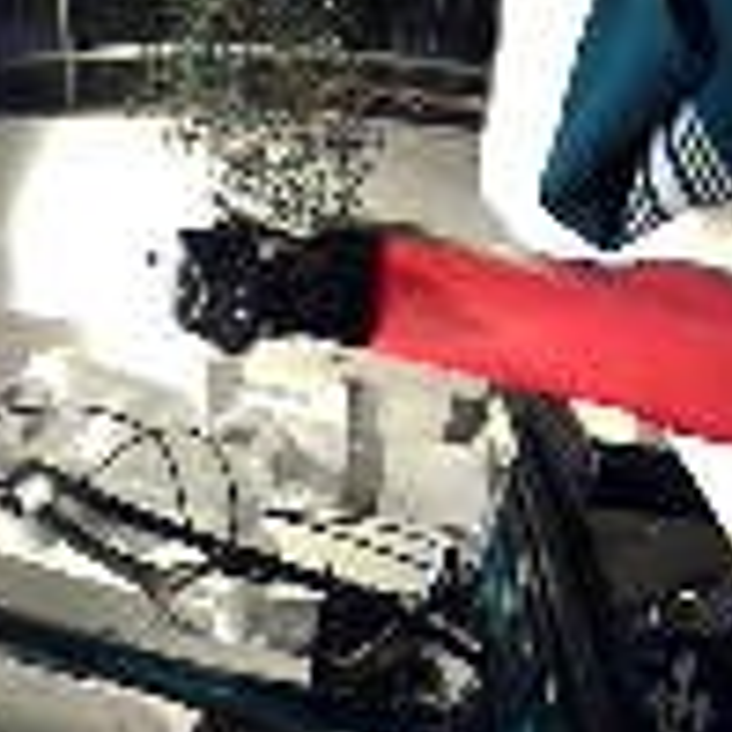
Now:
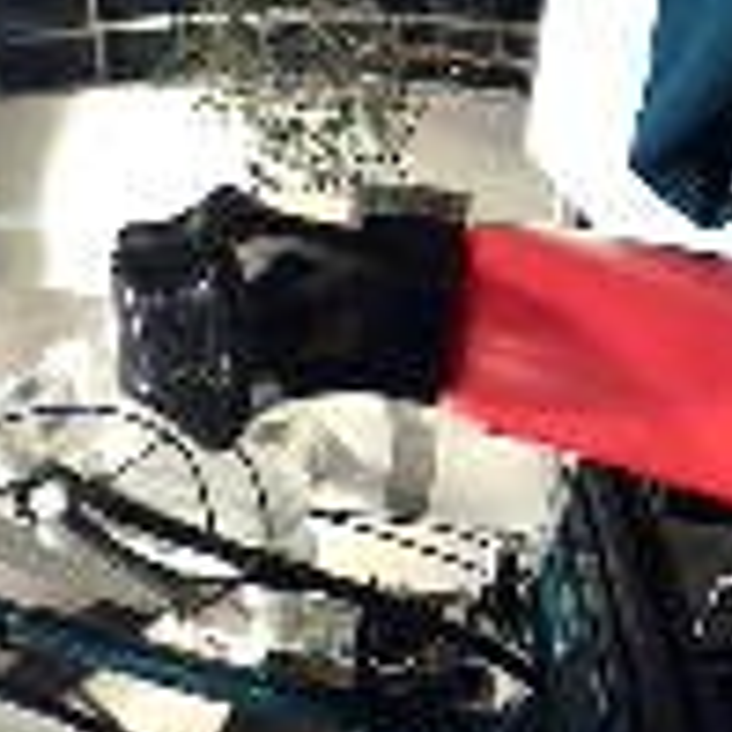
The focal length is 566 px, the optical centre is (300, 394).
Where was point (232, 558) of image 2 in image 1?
[201, 545]
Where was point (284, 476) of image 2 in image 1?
[251, 472]
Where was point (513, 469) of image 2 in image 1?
[455, 473]
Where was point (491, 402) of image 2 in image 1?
[389, 337]
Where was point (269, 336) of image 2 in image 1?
[261, 294]
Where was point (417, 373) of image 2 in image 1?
[346, 321]
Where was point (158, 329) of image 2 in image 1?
[200, 286]
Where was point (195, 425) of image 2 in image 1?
[216, 345]
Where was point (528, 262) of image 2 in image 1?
[408, 256]
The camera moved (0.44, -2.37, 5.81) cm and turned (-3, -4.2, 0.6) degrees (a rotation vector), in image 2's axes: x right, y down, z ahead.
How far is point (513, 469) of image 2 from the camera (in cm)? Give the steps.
Same point in image 1: (455, 473)
Lens distortion: too large to triangulate
Estimated depth: about 53.2 cm
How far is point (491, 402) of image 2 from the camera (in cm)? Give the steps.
Same point in image 1: (389, 337)
Lens distortion: small
Corrected for the turn = (389, 337) rotated by (3, 4.2, -0.6) degrees = (432, 305)
Parallax in y = 305 - 402 = -97 px
Pixels from centre = 305 - 394 = -89 px
Depth = (focal length * move down - pixels from centre * move ahead) / parallax = (566 * (-2.37) - (-89) * 5.81) / (-97) = (-1341.42 - (-517.09)) / (-97) = -824.33 / (-97) = 8.5 cm
